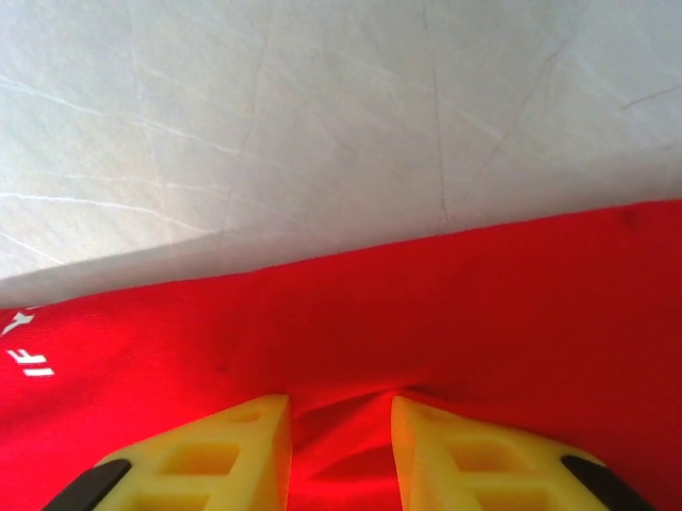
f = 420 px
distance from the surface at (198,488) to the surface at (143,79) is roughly 0.066 m
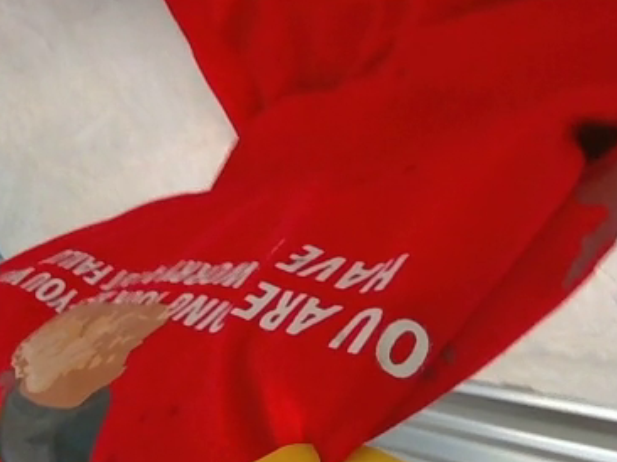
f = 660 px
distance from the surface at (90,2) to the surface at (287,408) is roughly 0.324 m
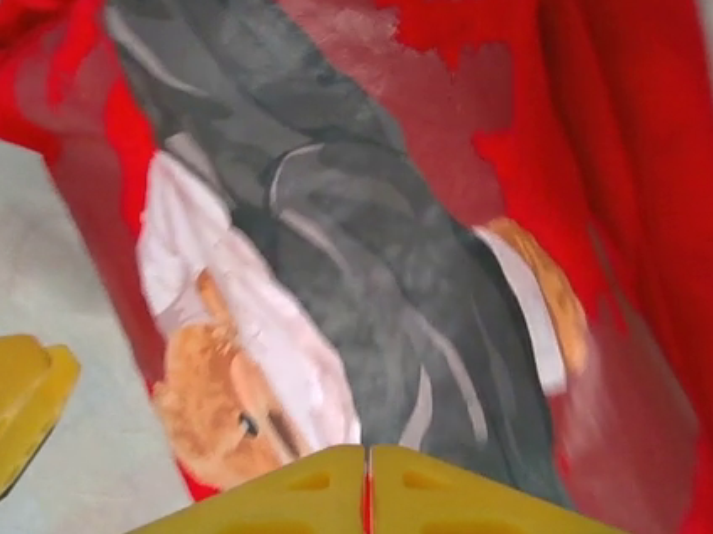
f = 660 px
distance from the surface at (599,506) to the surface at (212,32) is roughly 0.123 m
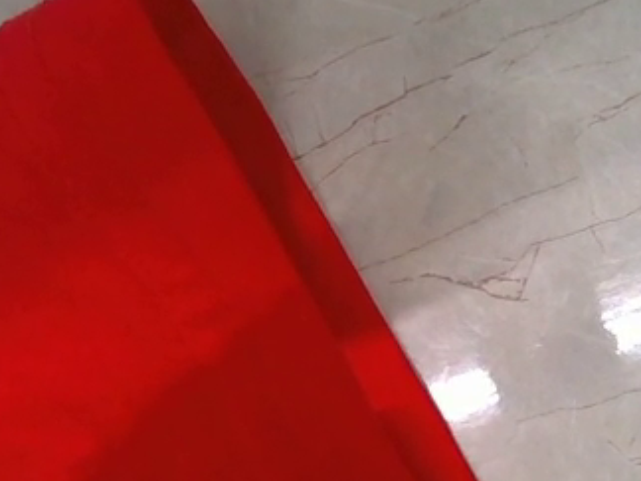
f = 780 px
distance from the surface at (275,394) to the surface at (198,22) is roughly 0.062 m
